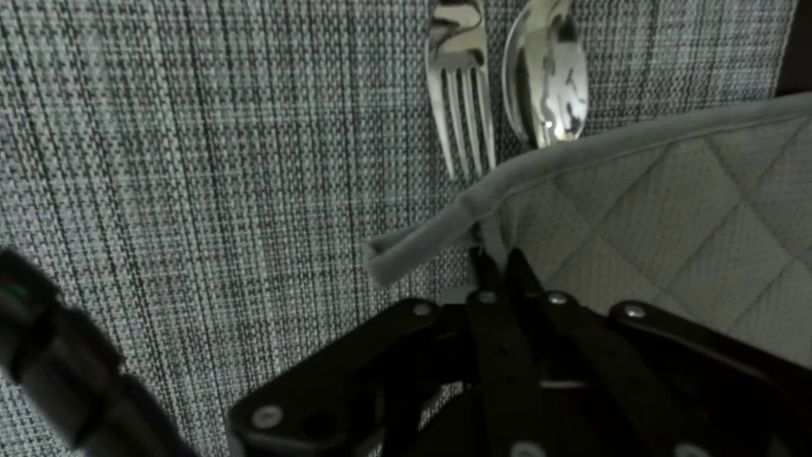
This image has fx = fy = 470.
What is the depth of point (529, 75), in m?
0.162
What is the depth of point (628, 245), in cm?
19.8
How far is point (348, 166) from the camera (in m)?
0.164
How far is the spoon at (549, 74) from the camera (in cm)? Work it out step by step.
Physical span ~ 3.0 cm
Edges: (502, 74), (587, 74)
Span in pixels = 587 - 502 = 85 px
Depth = focal length * physical span / span in pixels = 470 * 3.0 / 85 = 16.6 cm
